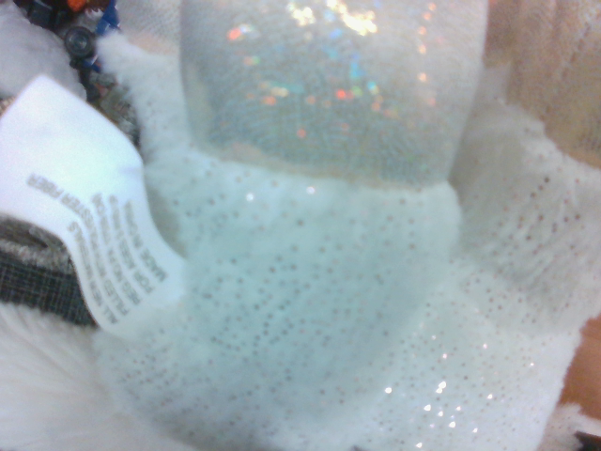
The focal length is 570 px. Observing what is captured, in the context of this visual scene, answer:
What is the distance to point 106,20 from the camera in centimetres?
48.6

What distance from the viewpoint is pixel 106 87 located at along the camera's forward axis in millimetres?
501

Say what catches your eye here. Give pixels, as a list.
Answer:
- printed label [84,234]

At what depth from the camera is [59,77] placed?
1.560 feet
